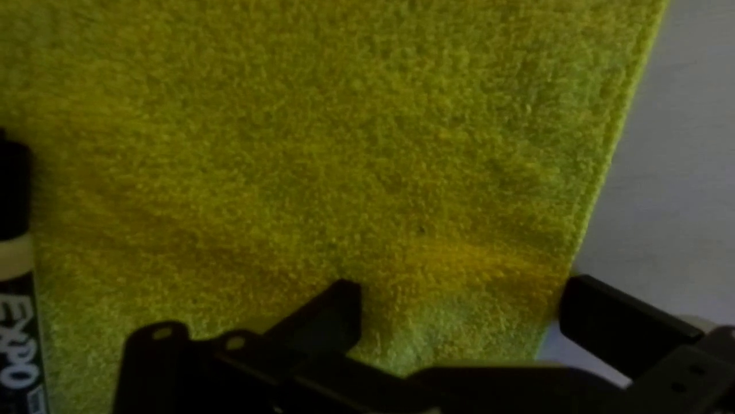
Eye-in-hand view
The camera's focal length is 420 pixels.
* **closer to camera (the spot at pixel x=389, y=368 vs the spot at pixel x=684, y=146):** The spot at pixel x=389, y=368
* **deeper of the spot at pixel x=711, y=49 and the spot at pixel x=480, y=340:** The spot at pixel x=480, y=340
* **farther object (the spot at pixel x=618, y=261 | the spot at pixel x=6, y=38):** The spot at pixel x=618, y=261
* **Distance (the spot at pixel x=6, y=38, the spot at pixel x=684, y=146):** 0.198 meters
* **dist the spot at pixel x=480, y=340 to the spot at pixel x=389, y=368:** 0.070 meters
